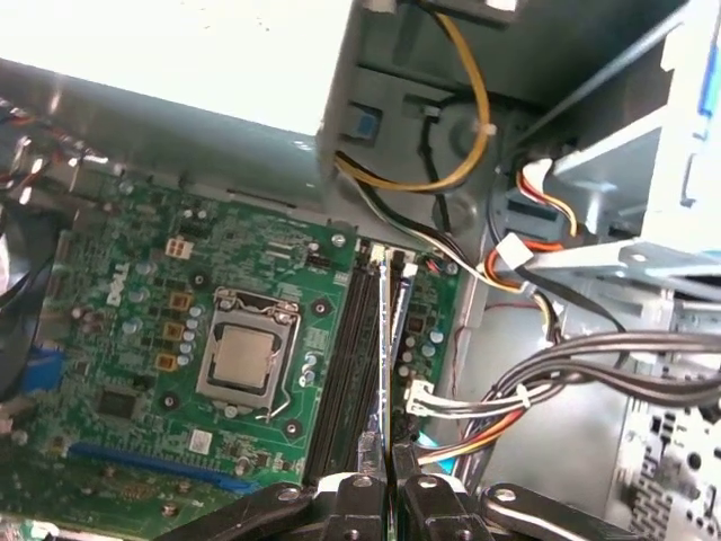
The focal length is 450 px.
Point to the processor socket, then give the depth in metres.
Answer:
[243,361], 0.265 metres

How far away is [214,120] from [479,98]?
0.132 meters

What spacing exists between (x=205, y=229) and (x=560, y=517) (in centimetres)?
24.0

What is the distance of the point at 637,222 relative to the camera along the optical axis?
0.271m

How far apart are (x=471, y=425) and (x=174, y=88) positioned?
0.205m

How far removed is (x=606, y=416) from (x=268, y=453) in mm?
230

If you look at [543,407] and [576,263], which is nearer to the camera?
[576,263]

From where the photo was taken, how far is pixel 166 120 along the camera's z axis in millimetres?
155

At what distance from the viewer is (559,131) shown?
0.230m

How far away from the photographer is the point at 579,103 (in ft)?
0.705

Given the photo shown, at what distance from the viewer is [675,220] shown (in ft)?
0.450

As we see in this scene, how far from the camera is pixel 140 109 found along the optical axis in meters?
0.150

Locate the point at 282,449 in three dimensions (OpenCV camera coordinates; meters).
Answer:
(-0.047, 0.105, 0.271)

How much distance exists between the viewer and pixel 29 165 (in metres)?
0.226

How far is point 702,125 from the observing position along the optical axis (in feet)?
0.455

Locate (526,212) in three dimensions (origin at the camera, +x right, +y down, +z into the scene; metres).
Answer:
(0.110, -0.042, 0.291)

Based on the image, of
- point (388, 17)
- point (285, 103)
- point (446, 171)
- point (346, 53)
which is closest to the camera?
point (285, 103)

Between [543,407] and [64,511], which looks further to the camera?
[543,407]
